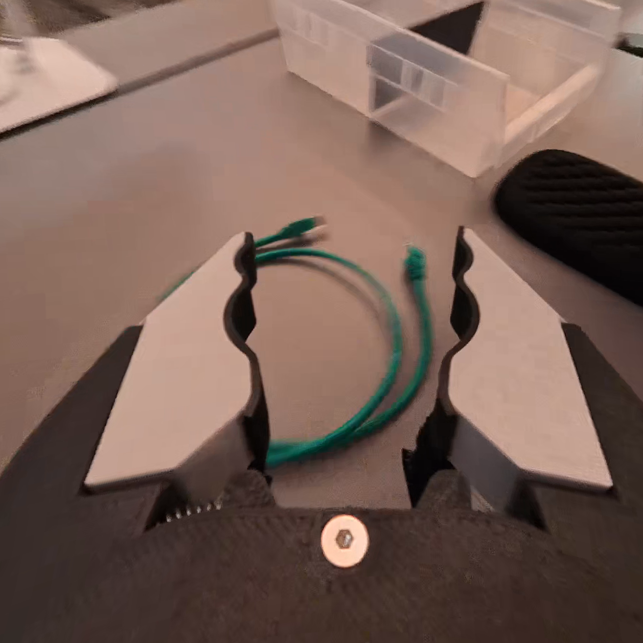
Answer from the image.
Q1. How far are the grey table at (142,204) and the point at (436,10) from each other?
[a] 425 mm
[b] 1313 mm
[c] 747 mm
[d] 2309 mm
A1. [a] 425 mm

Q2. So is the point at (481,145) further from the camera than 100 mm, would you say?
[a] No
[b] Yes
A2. [b] Yes

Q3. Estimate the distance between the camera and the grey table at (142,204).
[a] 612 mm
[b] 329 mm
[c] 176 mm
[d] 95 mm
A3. [b] 329 mm

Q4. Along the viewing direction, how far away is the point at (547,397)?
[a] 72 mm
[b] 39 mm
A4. [a] 72 mm

